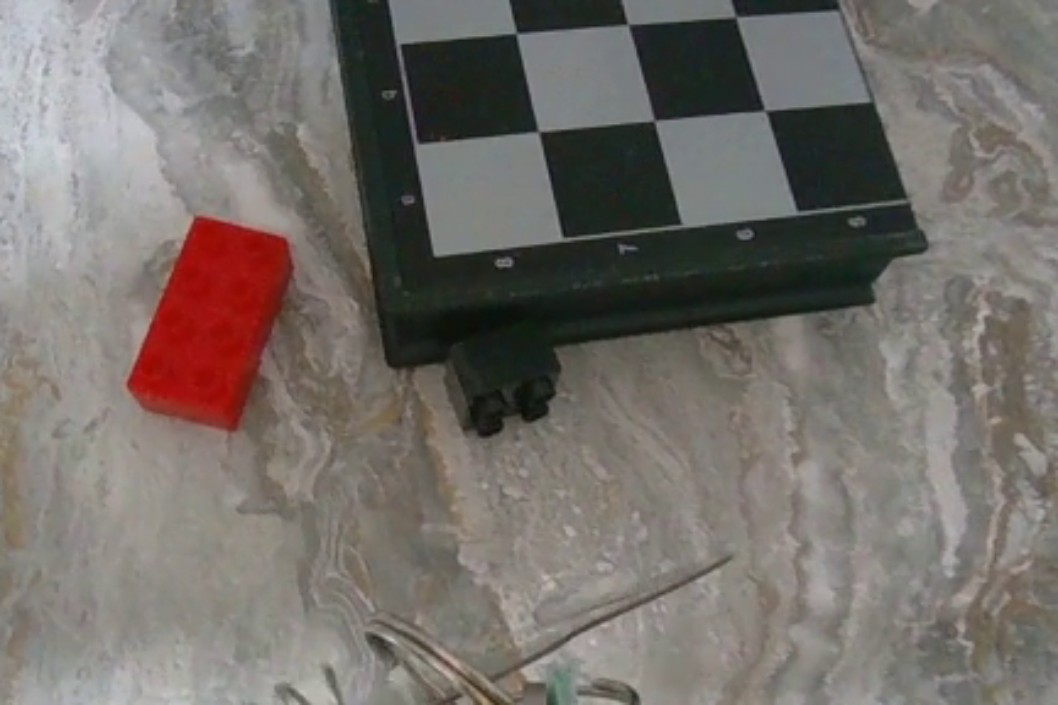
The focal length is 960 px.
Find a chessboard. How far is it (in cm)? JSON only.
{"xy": [620, 130], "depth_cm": 31.6}
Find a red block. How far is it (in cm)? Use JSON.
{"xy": [197, 363], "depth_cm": 29.6}
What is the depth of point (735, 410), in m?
0.333
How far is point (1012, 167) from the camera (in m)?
0.381
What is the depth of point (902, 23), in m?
0.399
